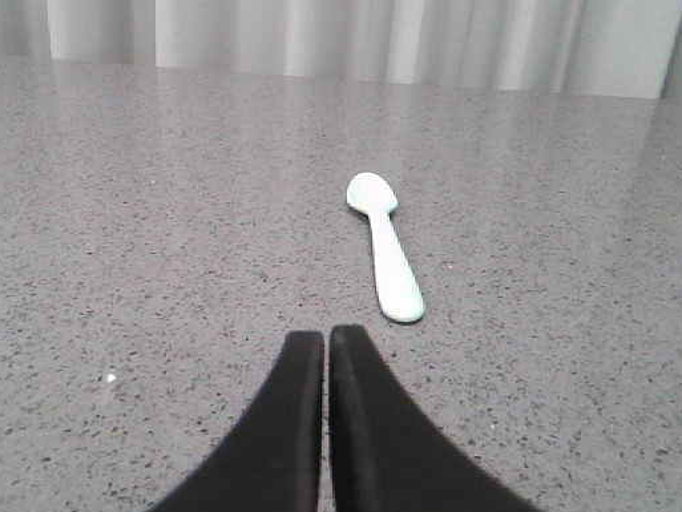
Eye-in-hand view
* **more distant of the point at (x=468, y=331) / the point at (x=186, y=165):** the point at (x=186, y=165)
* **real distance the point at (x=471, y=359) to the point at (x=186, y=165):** 271 mm
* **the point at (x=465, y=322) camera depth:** 334 mm
